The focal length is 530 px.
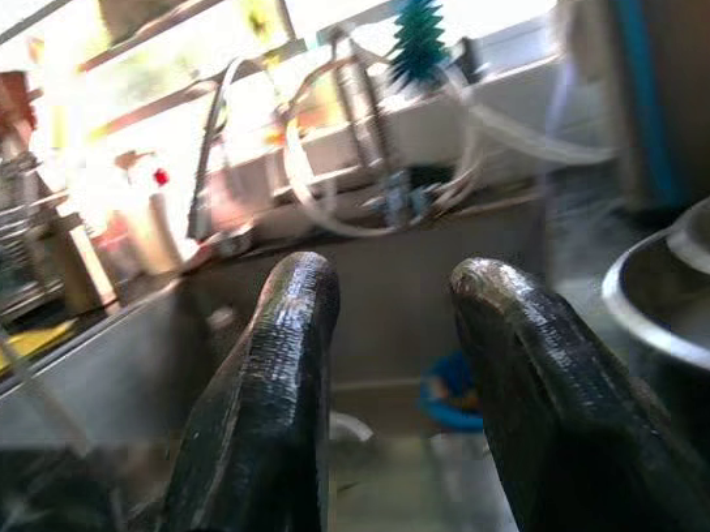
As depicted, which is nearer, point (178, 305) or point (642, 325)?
point (642, 325)

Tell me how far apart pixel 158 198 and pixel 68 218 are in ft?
0.429

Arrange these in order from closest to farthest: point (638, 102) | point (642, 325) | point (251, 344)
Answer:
point (251, 344)
point (642, 325)
point (638, 102)

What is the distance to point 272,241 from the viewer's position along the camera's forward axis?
2.521 feet

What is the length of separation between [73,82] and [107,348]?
507mm

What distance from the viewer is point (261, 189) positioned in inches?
31.20

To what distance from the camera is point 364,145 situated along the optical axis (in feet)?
2.157

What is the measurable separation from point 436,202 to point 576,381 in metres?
0.436

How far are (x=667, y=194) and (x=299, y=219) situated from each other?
47.1cm

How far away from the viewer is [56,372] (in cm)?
58.0

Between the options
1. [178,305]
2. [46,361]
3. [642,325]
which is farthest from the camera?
[178,305]

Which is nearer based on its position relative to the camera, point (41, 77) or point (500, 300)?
point (500, 300)

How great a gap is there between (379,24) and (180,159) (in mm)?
382

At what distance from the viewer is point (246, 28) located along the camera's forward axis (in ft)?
2.320

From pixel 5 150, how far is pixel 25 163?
0.033m

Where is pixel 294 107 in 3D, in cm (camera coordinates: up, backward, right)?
(21.3, -66.9, -8.2)

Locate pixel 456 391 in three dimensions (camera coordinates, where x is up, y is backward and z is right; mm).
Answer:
(-153, -637, 123)

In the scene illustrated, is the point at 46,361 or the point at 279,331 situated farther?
the point at 46,361

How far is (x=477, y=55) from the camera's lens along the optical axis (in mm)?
625

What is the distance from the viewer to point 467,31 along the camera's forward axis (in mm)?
629

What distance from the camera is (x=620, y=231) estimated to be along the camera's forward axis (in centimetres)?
38.4

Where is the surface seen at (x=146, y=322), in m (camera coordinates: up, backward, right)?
(-0.079, -0.706, -0.293)

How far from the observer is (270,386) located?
0.204 ft
